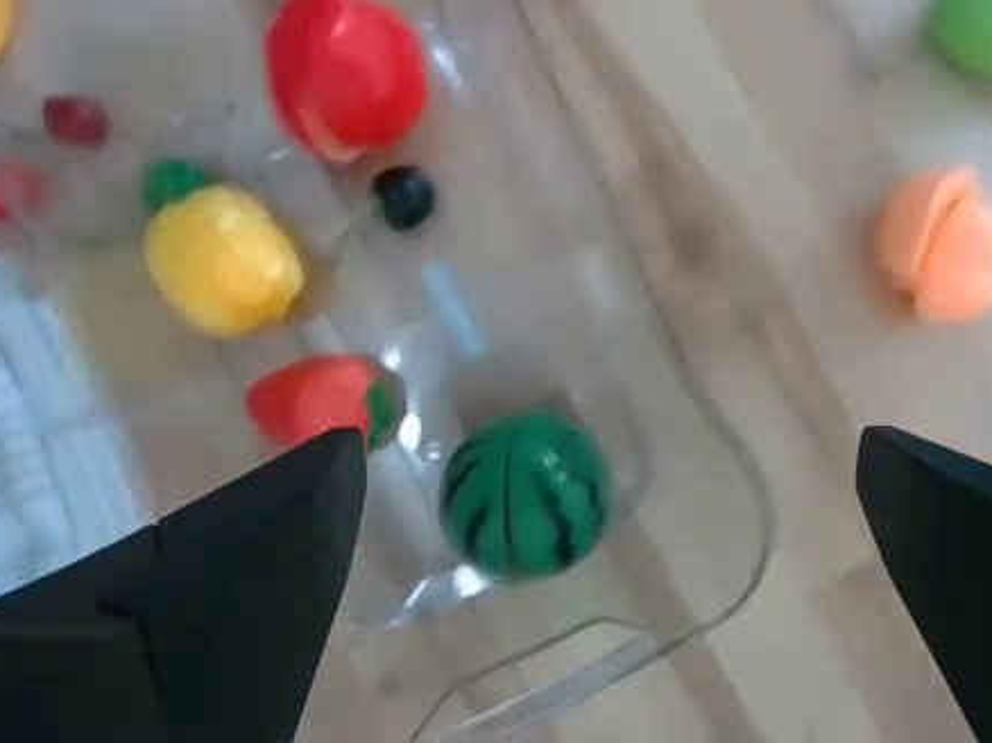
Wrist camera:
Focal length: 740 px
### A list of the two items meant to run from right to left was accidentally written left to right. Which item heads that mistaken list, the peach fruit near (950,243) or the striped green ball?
the striped green ball

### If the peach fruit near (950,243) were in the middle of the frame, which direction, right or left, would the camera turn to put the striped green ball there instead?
left

